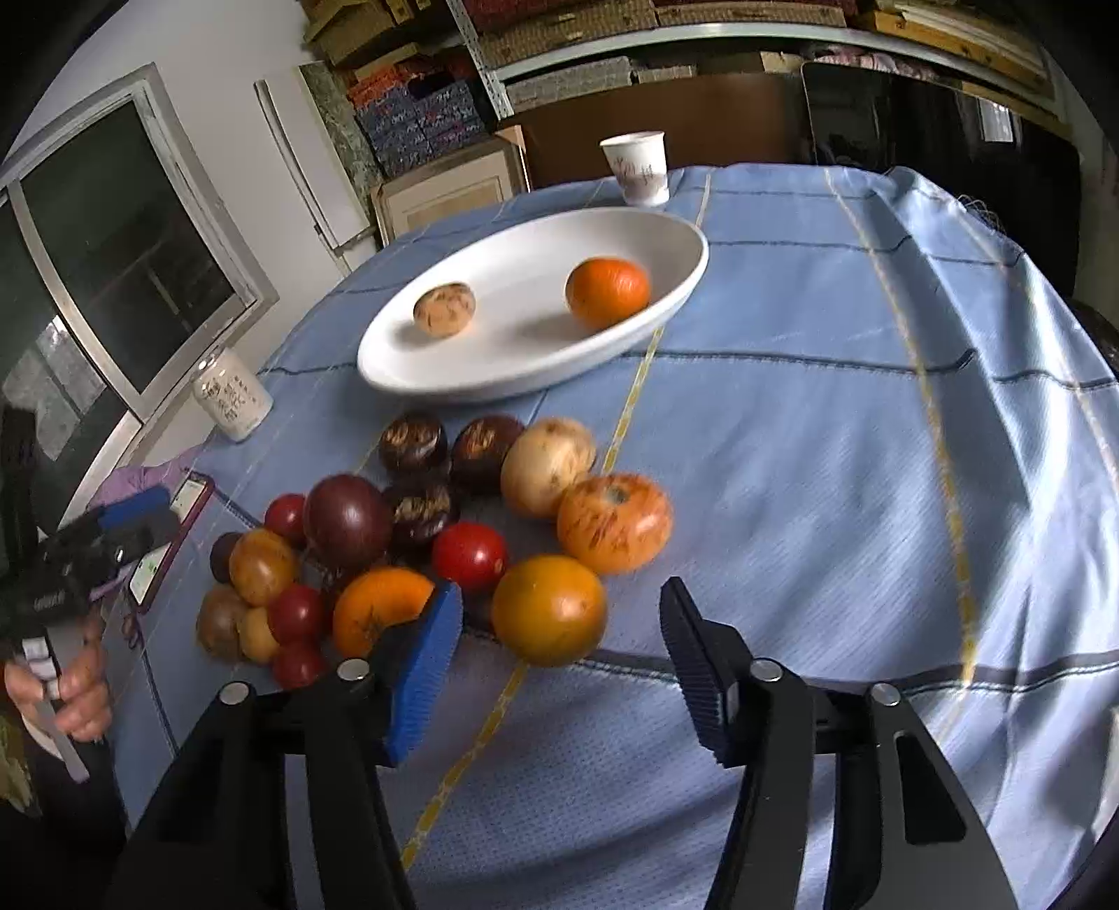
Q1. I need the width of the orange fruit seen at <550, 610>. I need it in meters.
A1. 0.038 meters

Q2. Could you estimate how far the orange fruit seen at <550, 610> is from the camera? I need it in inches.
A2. 5.0 inches

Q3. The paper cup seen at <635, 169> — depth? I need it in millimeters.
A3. 376 millimeters

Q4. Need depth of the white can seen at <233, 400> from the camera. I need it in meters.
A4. 0.323 meters

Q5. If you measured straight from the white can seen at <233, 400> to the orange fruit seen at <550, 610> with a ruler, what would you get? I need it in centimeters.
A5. 38.9 centimeters

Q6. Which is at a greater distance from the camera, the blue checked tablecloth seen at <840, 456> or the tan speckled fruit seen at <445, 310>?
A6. the tan speckled fruit

